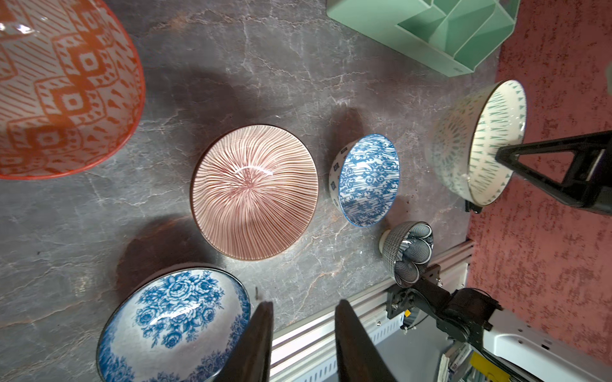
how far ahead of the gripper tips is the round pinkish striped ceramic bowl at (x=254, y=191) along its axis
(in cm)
About 14.4 cm.
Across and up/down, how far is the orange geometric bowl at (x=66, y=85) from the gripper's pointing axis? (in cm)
It's 17.6 cm left and 8.1 cm up in the gripper's frame.
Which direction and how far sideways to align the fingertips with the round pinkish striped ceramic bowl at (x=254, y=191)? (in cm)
My estimate is 5.3 cm left.
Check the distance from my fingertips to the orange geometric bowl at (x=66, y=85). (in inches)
8.8 in away.
